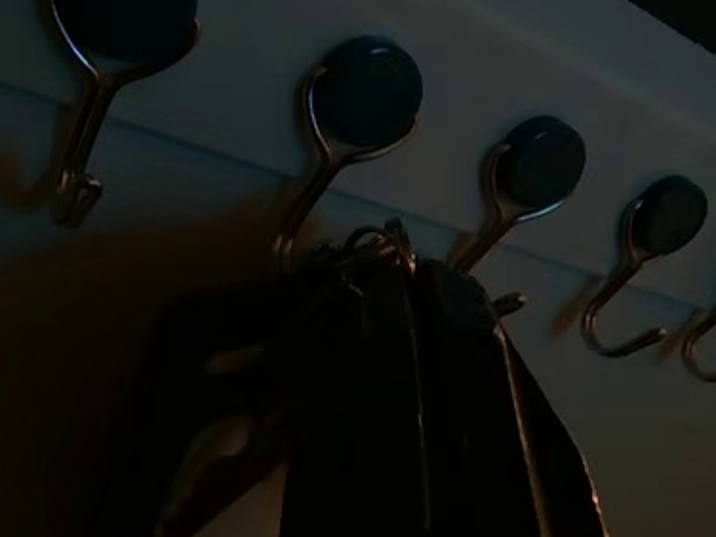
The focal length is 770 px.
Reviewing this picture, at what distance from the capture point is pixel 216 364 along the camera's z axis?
0.392ft

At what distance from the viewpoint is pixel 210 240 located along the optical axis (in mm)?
129

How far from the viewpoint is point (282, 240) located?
0.431 feet

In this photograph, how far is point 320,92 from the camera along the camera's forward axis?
0.398ft

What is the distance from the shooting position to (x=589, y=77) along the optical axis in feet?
0.48

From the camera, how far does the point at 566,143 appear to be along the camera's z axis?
5.78 inches

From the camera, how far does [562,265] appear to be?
16.9 centimetres

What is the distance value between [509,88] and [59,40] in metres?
0.08

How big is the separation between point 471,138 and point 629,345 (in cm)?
8.1

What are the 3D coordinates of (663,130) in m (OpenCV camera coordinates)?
(0.065, -0.029, 0.162)

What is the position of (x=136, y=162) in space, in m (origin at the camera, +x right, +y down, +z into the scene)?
(-0.034, -0.016, 0.117)

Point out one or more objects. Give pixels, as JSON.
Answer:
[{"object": "keys", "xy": [395, 240]}]

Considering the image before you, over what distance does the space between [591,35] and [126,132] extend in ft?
0.29

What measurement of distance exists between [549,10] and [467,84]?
0.02m

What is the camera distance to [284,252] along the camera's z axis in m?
0.13
